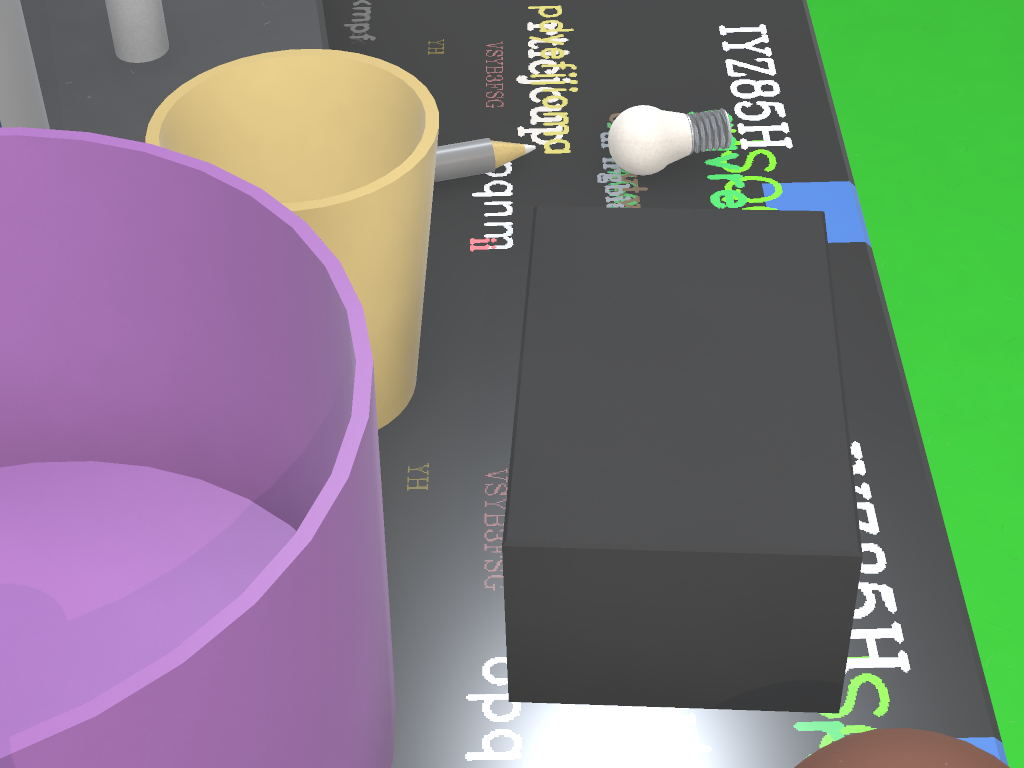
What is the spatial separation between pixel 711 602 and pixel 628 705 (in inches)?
1.43

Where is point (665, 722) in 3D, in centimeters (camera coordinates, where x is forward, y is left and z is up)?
(37.2, -3.2, -7.0)

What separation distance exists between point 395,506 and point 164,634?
6.3 centimetres

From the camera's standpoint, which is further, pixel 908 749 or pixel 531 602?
pixel 531 602

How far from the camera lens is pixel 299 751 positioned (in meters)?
0.306

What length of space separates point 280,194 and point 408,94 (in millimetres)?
48

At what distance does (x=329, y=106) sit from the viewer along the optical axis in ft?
1.422

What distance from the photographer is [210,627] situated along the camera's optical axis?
0.885ft

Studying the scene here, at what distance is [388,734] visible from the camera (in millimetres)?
358

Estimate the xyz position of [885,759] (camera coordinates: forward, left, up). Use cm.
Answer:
(29.7, -6.2, -6.2)

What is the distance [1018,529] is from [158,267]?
4.628ft

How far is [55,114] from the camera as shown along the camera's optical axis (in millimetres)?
525

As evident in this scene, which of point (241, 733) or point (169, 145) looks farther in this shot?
point (169, 145)

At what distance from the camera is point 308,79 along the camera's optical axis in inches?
16.94

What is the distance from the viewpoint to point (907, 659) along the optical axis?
1.258 ft

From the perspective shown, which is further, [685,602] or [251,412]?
[251,412]

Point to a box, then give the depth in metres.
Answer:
(680, 465), 0.359 metres

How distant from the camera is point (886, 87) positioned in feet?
7.380
